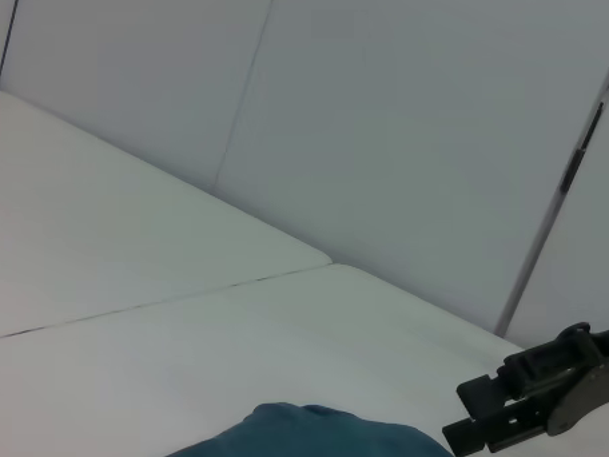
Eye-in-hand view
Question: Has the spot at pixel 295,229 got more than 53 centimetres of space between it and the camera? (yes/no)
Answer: yes

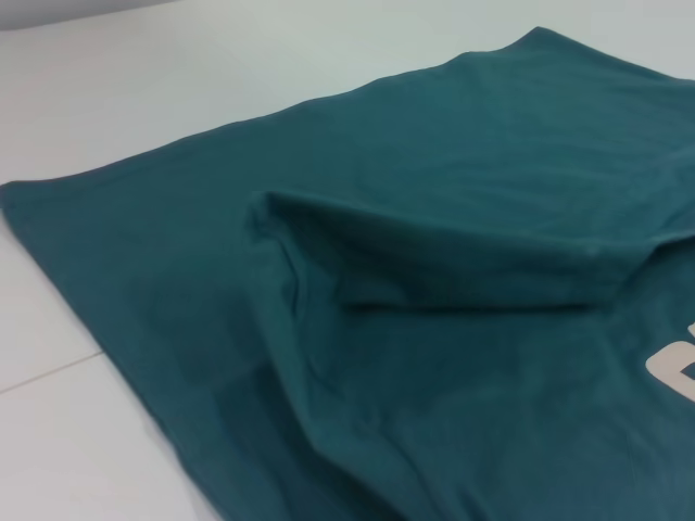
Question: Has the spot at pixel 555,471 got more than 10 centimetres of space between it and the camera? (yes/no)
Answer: yes

